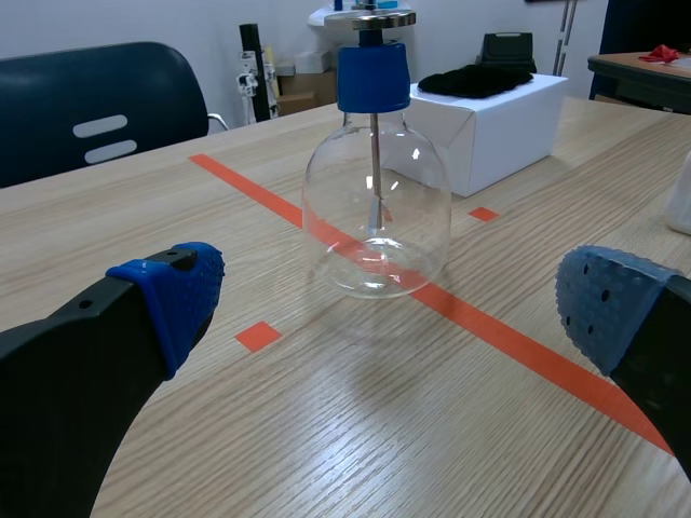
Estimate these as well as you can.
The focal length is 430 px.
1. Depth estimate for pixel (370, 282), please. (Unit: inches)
It's 9.8 in away.
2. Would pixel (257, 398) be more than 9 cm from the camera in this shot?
Yes
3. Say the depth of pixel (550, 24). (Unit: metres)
2.274 m, roughly.
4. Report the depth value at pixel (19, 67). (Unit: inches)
It's 30.3 in away.
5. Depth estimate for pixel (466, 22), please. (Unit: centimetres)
Around 243.2 cm.
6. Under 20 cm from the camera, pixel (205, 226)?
No
